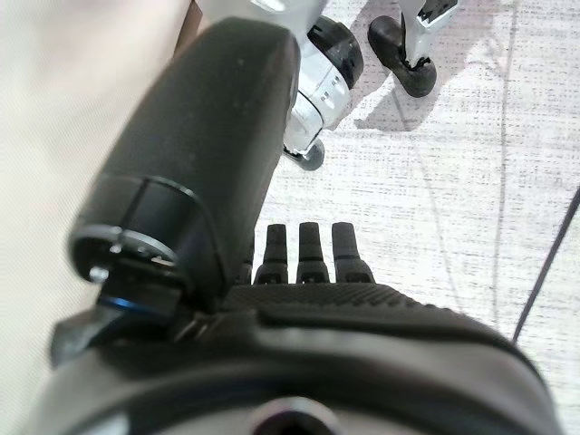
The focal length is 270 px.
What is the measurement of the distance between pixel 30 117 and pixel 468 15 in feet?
2.862

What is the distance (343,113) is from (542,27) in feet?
1.586

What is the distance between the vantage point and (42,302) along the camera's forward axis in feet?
0.874

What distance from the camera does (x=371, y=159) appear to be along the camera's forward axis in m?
0.664

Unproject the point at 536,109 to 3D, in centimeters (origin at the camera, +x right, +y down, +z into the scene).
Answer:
(60.8, -24.1, 61.1)

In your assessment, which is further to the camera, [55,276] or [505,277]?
[505,277]

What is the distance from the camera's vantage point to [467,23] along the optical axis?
2.084 ft

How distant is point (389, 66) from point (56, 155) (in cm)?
68.8

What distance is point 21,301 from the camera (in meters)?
0.253

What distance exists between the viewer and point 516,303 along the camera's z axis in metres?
0.618

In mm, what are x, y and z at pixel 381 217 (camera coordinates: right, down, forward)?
(274, 5, 661)

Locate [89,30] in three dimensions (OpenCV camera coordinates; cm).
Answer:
(-17.7, -18.3, 26.9)

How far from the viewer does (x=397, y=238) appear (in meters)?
0.656

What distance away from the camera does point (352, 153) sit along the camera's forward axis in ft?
2.204

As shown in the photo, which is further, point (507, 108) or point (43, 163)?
point (507, 108)

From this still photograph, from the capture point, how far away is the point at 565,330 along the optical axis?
596 mm

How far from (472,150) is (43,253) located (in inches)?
31.35

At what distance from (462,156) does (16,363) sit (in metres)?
0.830

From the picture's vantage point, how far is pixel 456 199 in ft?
2.084

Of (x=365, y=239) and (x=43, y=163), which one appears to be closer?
(x=43, y=163)

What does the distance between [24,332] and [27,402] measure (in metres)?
0.079
